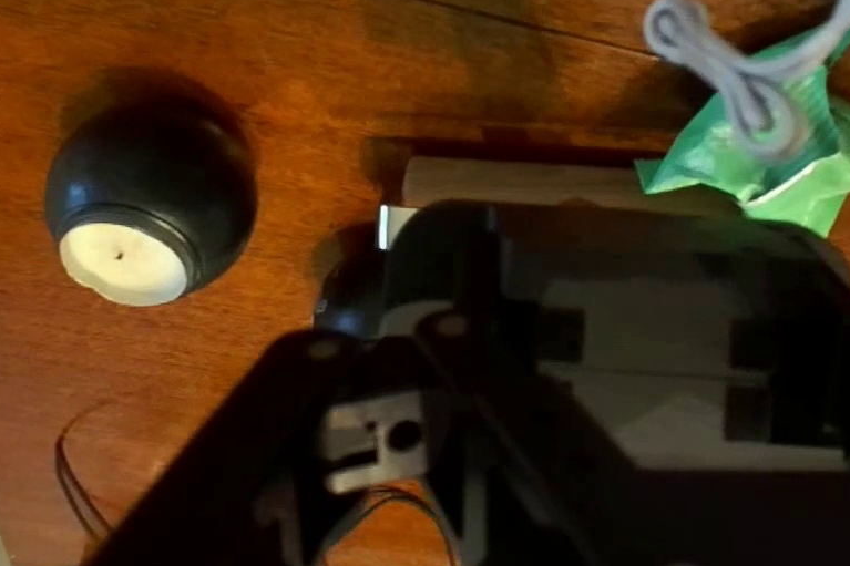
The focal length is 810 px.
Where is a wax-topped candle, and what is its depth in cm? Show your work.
Location: (150, 191)
Opposite edges: (115, 108), (187, 294)
Span in pixels = √((187 - 115)² + (294 - 108)²) = 199 px
True span ≈ 6.8 cm
Depth = focal length · true span / span in pixels = 810 · 6.8 / 199 = 27.7 cm
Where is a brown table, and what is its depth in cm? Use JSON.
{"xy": [294, 45], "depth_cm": 27.2}
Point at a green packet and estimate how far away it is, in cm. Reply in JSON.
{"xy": [832, 163], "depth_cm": 26.8}
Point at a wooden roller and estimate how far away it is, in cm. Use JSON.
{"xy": [525, 182], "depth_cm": 29.2}
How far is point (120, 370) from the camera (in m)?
0.411
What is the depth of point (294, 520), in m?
0.097
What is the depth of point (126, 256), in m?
0.264
